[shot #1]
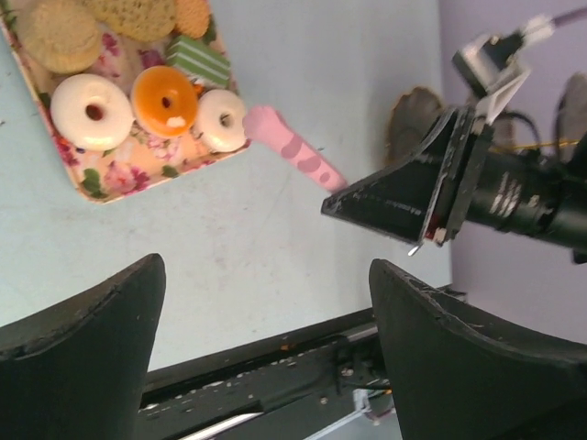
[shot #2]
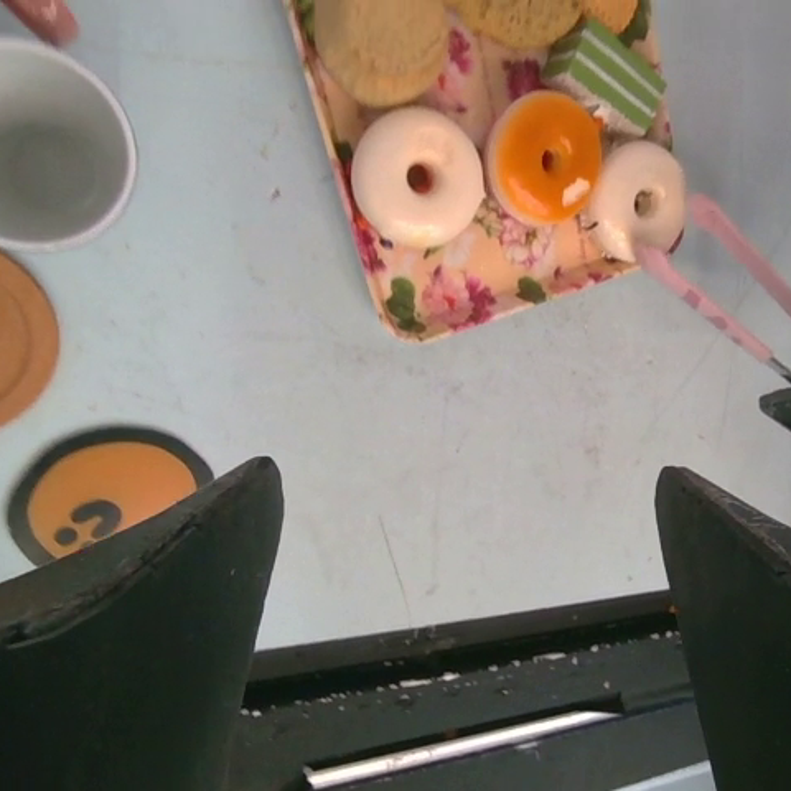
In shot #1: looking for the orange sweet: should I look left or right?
Left.
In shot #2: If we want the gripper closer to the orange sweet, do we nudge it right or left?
Right.
